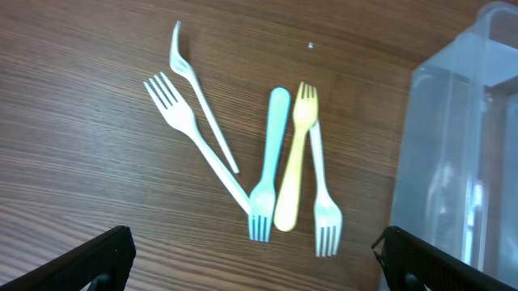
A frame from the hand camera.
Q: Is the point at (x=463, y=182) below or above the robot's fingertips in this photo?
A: above
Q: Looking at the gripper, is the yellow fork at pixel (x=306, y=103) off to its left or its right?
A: right
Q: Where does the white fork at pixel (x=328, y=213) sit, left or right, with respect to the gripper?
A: right
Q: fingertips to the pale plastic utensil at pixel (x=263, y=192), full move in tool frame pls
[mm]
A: 4 millimeters to the right, then 84 millimeters down, then 143 millimeters forward
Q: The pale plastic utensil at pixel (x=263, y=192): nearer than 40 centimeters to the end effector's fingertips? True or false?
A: true
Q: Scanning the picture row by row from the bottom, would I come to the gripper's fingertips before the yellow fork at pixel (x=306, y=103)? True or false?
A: true
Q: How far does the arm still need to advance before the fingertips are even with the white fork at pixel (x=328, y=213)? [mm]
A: 137 millimeters
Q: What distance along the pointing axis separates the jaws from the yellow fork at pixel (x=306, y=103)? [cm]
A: 20.4 centimeters
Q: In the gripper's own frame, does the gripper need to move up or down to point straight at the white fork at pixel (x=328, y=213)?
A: down
